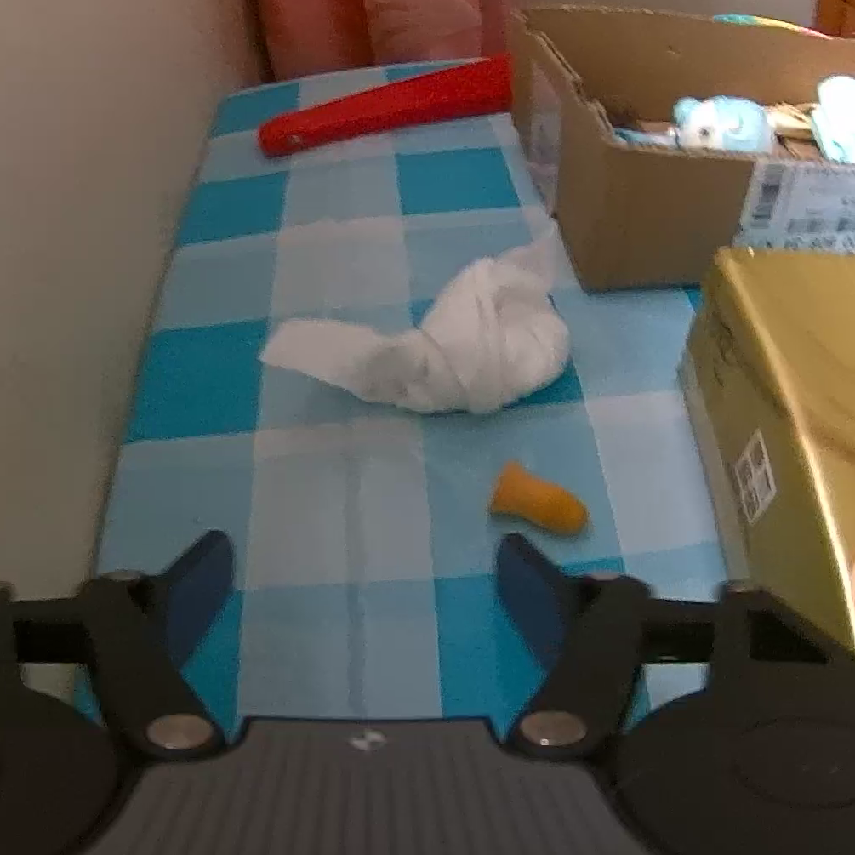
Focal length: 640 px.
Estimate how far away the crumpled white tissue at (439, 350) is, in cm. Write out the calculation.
Real size ≈ 7.7 cm
Endpoints: (328, 385), (558, 313)
Size in the image = sqrt((558 - 328)^2 + (385 - 313)^2) = 241 px
Depth = focal length * real size / size in the image = 640 * 7.7 / 241 = 20.4 cm
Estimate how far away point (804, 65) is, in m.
0.253
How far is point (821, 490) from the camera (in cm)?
10.8
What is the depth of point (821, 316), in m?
0.133
